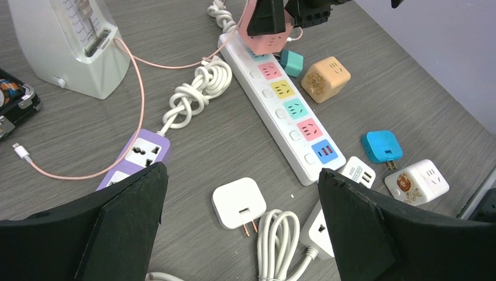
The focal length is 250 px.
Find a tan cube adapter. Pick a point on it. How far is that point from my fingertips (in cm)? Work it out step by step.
Where the fingertips would meet: at (242, 172), depth ≈ 14.9 cm
Tan cube adapter: at (327, 76), depth ≈ 43.0 cm
Ahead = object depth − fingertip depth = 43.0 − 14.9 = 28.1 cm
Right of the fingertips ≈ 13.9 cm
Down from the fingertips ≈ -12.8 cm
Distance = √(ahead² + right² + down²) = √(28.1² + 13.9² + (-12.8)²) = 33.9 cm
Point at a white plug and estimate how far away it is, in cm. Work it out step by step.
Position in the image: (238, 201)
Opposite edges: (217, 217), (264, 200)
Size in pixels = √((264 − 217)² + (217 − 200)²) = 50 px
Actual size ≈ 6.6 cm
Distance from the camera = focal length × actual size / size in pixels = 250 × 6.6 / 50 = 33.0 cm
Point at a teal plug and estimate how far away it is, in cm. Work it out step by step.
Position in the image: (292, 58)
Opposite edges: (280, 60), (302, 66)
Size in pixels = √((302 − 280)² + (66 − 60)²) = 23 px
Actual size ≈ 4.4 cm
Distance from the camera = focal length × actual size / size in pixels = 250 × 4.4 / 23 = 47.8 cm
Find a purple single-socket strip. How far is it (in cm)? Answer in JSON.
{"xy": [126, 167], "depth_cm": 30.2}
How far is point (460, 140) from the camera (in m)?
0.531
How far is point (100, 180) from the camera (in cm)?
31.6
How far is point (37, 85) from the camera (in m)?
0.351
